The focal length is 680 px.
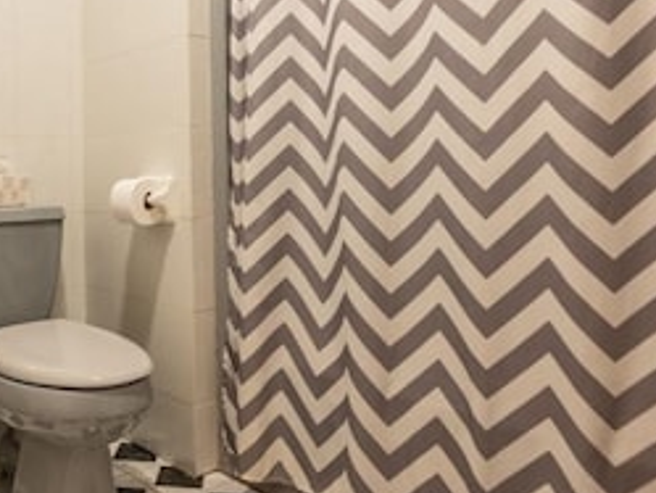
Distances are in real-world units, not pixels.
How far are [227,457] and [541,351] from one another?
0.86 m

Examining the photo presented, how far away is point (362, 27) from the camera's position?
1.42 meters

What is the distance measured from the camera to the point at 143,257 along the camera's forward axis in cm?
181

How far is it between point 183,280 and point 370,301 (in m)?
0.51

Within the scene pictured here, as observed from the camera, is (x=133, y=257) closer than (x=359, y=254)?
No

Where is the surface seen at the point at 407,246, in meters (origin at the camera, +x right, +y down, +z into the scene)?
(0.13, -0.01, 1.42)

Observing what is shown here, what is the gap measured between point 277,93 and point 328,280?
0.44 m

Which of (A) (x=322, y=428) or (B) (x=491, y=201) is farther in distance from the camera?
(A) (x=322, y=428)

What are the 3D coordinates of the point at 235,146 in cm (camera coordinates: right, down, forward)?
(-24, -25, 167)

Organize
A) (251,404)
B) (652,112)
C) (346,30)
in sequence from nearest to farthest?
(652,112), (346,30), (251,404)

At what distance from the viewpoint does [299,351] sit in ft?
5.27

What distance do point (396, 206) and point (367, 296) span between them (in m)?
0.20

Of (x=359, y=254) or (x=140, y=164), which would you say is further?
(x=140, y=164)

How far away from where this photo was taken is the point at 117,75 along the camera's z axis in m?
1.82

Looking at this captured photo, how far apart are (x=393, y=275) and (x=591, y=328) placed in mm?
352

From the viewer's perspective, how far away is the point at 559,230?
4.07 feet

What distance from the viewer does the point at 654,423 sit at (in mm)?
1183

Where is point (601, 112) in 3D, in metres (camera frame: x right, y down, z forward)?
(0.40, -0.22, 1.18)

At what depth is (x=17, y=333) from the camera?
1.47m

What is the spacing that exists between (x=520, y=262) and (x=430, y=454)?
41cm

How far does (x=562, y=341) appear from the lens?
1.25 m

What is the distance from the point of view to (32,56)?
5.96 feet

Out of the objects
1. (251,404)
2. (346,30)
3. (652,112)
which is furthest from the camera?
(251,404)
